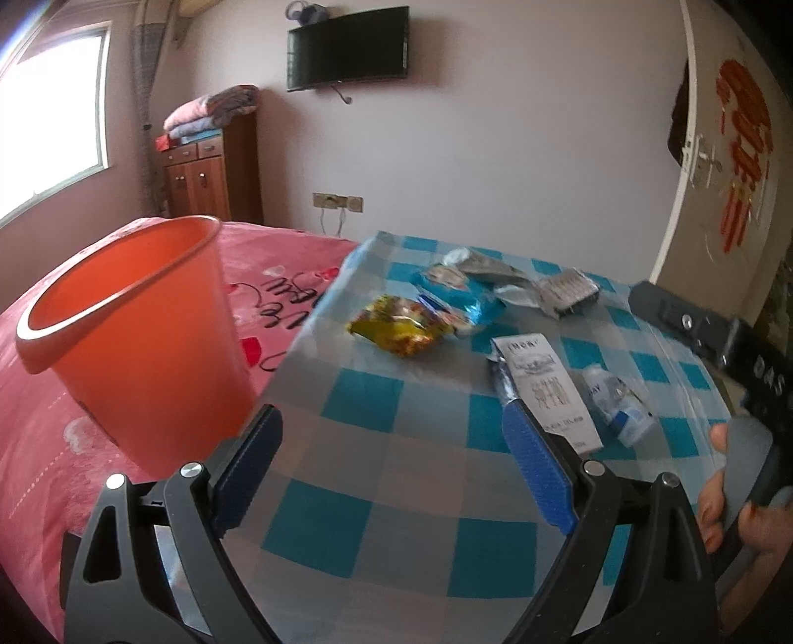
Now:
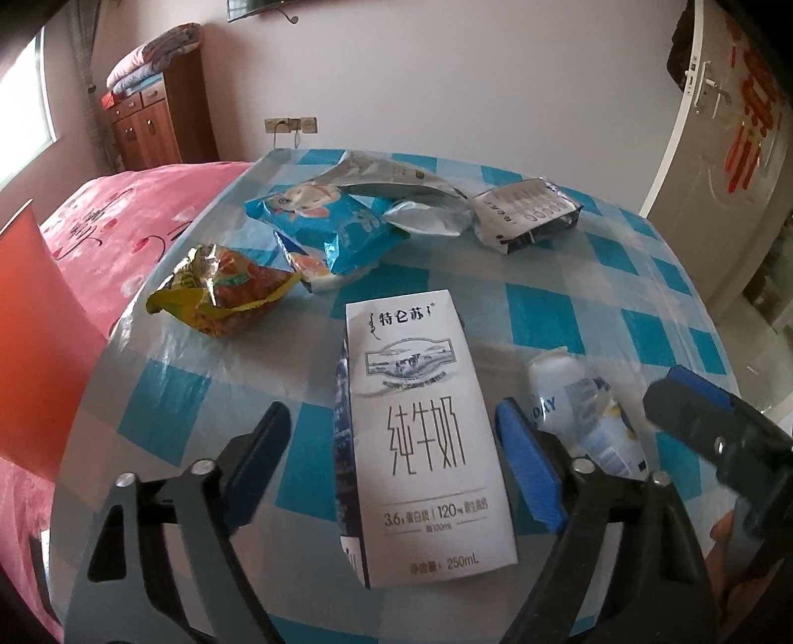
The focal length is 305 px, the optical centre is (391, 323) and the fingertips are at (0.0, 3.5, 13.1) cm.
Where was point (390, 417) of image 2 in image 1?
[532, 386]
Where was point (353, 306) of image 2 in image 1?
[497, 339]
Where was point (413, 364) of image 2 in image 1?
[535, 365]
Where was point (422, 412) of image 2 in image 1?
[545, 384]
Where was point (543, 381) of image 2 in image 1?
[591, 378]
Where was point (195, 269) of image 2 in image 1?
[388, 310]
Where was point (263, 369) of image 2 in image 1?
[439, 376]
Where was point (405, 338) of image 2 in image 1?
[528, 354]
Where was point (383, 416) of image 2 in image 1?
[529, 385]
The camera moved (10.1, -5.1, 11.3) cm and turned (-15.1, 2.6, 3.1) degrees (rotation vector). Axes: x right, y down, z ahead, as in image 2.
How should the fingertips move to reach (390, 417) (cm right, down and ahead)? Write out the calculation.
Match in image 1: (532, 386)
Lens distortion: too large to triangulate
Depth ≈ 11.1 cm
Right of the camera = (x − centre x) × depth ÷ focal length = (390 − 391) × 11.1 ÷ 305 = 0.0 cm
Down from the camera = (y − centre y) × depth ÷ focal length = (417 − 323) × 11.1 ÷ 305 = 3.4 cm
Offset = (right, down, depth) − fingertips = (0.0, 3.4, 11.1) − (0.0, 3.5, 13.1) = (0.0, -0.1, -2.0) cm
Between the fingers? yes
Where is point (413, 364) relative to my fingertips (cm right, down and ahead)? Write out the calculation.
Match in image 1: (535, 365)
Lens distortion: too large to triangulate
Depth ≈ 12.4 cm
Right of the camera = (x − centre x) × depth ÷ focal length = (413 − 391) × 12.4 ÷ 305 = 0.9 cm
Down from the camera = (y − centre y) × depth ÷ focal length = (364 − 323) × 12.4 ÷ 305 = 1.7 cm
Offset = (right, down, depth) − fingertips = (0.9, 1.7, 12.4) − (0.0, 3.5, 13.1) = (0.9, -1.8, -0.7) cm
Between the fingers? no
